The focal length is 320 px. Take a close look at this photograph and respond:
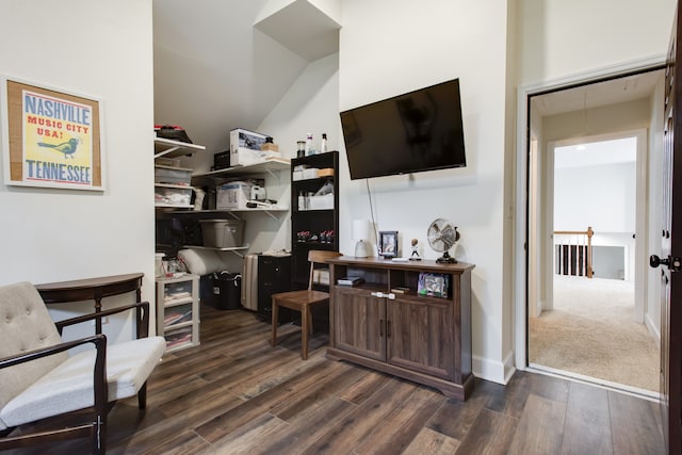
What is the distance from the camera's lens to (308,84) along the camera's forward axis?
3.86 m

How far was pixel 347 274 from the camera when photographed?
282cm

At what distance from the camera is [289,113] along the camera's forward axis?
404cm

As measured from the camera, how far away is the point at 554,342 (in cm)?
291

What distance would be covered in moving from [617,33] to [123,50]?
342 cm

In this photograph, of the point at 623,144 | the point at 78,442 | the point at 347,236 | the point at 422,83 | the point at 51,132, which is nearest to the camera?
the point at 78,442

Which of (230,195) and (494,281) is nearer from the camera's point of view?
(494,281)

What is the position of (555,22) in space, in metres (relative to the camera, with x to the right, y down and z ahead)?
(1.56, -1.48, 2.29)

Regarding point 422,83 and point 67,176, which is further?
point 422,83

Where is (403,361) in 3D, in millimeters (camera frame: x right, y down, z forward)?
(440, 947, 2225)

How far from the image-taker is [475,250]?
229cm

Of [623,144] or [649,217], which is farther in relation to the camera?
[623,144]

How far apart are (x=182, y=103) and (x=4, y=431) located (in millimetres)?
3169

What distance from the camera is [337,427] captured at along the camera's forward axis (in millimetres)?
1707

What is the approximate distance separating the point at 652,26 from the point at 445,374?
2.56 metres

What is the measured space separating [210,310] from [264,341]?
1.46 meters

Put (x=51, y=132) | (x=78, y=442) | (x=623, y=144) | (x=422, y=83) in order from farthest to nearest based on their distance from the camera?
(x=623, y=144) > (x=422, y=83) > (x=51, y=132) > (x=78, y=442)

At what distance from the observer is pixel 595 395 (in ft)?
6.61

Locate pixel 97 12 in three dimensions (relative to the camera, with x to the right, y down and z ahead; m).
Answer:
(-1.68, -1.48, 2.17)

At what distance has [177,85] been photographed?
132 inches

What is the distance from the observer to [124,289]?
2137 millimetres

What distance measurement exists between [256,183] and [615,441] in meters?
3.93

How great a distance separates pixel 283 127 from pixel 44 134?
2.51 meters
